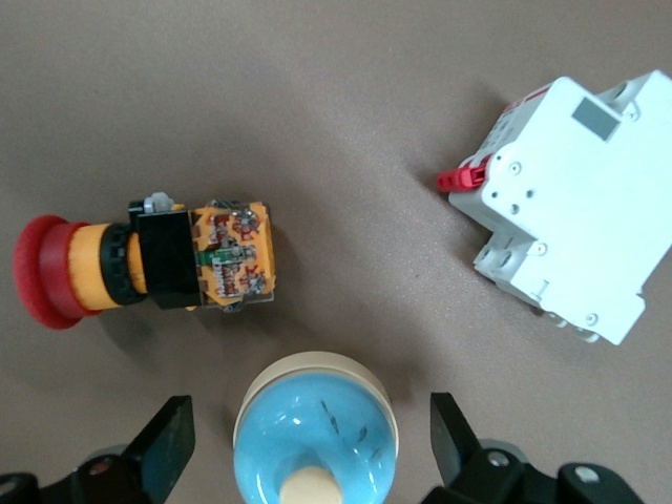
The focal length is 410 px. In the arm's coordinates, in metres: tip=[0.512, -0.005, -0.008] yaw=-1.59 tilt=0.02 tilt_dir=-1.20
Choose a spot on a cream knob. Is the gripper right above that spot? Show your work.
Cream knob: at (312, 487)
Going straight down, the gripper lands at: (311, 401)
Gap right in the image ≈ 0.002 m
Gap up in the image ≈ -0.009 m
Image right, in the arm's axes = (cos(yaw), sin(yaw)) = (cos(-1.59), sin(-1.59)) = (-0.019, -1.000)
Image up, in the arm's axes = (-sin(yaw), cos(yaw)) = (1.000, -0.019)
Move = gap right · image right + gap up · image up = 0.002 · (-0.019, -1.000) + (-0.009) · (1.000, -0.019) = (-0.009, -0.002) m
Target = tip + move = (0.512, -0.005) + (-0.009, -0.002) = (0.503, -0.007) m
Length of the move = √((-0.009)² + (-0.002)²) = 0.009 m
Lined up (within 0.02 m)? 0.009 < 0.02, so yes
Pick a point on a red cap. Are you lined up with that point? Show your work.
Red cap: at (44, 272)
Going straight down, the gripper lands at: (311, 401)
Gap right in the image ≈ -0.079 m
Gap up in the image ≈ 0.059 m
Image right, in the arm's axes = (cos(yaw), sin(yaw)) = (cos(-1.59), sin(-1.59)) = (-0.019, -1.000)
Image up, in the arm's axes = (-sin(yaw), cos(yaw)) = (1.000, -0.019)
Move = gap right · image right + gap up · image up = -0.079 · (-0.019, -1.000) + 0.059 · (1.000, -0.019) = (0.061, 0.078) m
Target = tip + move = (0.512, -0.005) + (0.061, 0.078) = (0.573, 0.073) m
Length of the move = √(0.061² + 0.078²) = 0.099 m
Lined up (within 0.02 m)? 0.099 ≥ 0.02, so no
